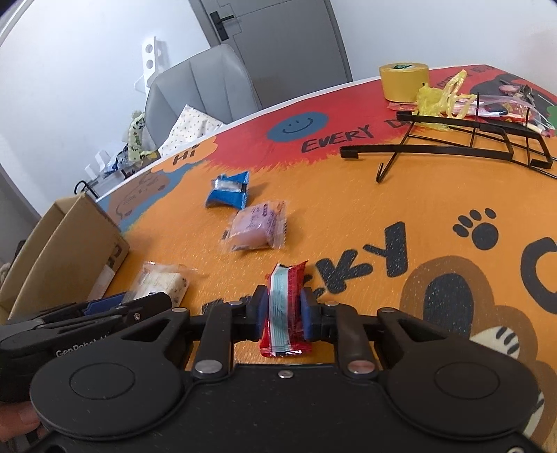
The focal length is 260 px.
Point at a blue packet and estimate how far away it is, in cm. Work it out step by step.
Location: (229, 191)
Opposite edges: (213, 188), (247, 191)
Apparent size = sqrt((247 - 213)^2 + (191 - 188)^2) = 34 px
True size: about 3.8 cm
Distance = focal length * true size / apparent size = 260 * 3.8 / 34 = 29.1 cm
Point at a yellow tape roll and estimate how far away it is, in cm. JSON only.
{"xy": [401, 79], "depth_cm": 30.7}
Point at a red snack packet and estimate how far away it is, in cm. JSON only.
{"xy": [283, 331], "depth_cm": 12.1}
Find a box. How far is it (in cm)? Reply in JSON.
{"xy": [70, 258], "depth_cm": 21.5}
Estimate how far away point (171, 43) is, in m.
1.34
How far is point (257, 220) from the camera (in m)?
0.22
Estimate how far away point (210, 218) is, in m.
0.29
